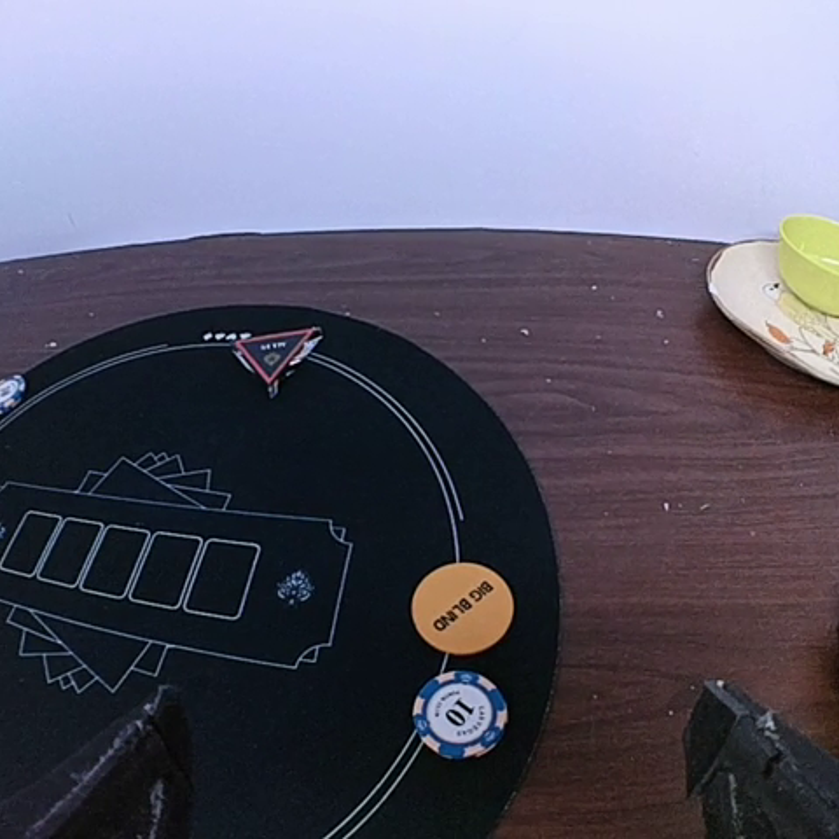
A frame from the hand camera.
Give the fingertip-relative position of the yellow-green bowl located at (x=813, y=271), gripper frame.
right 11.4 in / up 1.3 in / forward 13.2 in
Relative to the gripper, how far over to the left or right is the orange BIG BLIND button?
right 0.5 in
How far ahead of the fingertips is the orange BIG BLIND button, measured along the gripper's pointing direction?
5.9 in
